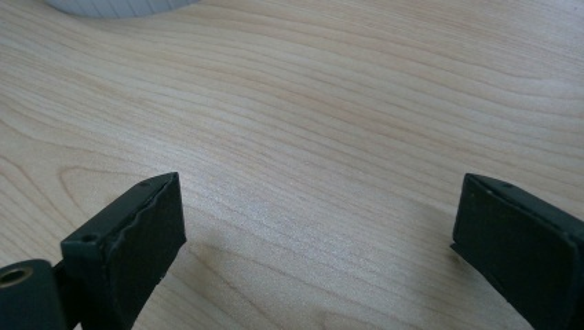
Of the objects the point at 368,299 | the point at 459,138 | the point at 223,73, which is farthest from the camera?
the point at 223,73

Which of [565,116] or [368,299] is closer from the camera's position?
[368,299]

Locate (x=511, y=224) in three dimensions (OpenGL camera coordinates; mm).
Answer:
(49, -14, -66)

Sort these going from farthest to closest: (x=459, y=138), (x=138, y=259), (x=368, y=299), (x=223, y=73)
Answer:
1. (x=223, y=73)
2. (x=459, y=138)
3. (x=368, y=299)
4. (x=138, y=259)

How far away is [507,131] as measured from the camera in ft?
0.392

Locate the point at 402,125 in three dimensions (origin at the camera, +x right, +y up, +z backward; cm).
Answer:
(4.6, 1.6, -12.3)

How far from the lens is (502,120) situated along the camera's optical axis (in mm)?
122

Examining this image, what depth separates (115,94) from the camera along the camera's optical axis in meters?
0.140

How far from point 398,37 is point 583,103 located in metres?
0.081

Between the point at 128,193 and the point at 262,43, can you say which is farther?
the point at 262,43

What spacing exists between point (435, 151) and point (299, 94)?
6.2 cm

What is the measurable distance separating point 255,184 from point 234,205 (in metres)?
0.011

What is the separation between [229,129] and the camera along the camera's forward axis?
5.00 inches

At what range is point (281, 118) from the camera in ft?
0.420

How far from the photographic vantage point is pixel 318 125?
0.412ft

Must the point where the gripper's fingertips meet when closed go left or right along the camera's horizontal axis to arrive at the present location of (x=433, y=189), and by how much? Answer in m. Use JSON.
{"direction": "right", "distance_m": 0.043}

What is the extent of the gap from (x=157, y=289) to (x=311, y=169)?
0.222 feet

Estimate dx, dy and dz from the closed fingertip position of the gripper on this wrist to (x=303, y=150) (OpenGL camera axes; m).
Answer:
(-0.004, 0.012, -0.008)

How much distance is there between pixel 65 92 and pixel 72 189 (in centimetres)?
5.5

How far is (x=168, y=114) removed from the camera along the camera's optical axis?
0.133m

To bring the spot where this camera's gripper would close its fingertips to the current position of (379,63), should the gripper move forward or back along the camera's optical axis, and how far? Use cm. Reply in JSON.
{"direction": "forward", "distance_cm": 2.8}

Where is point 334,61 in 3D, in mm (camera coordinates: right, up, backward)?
(20, 49, -143)

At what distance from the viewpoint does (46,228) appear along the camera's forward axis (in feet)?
0.361

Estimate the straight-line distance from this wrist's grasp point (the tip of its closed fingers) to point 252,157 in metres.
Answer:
0.027

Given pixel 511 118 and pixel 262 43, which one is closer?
pixel 511 118

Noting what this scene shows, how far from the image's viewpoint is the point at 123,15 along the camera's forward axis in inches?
6.52

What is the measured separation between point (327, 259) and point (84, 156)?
108mm
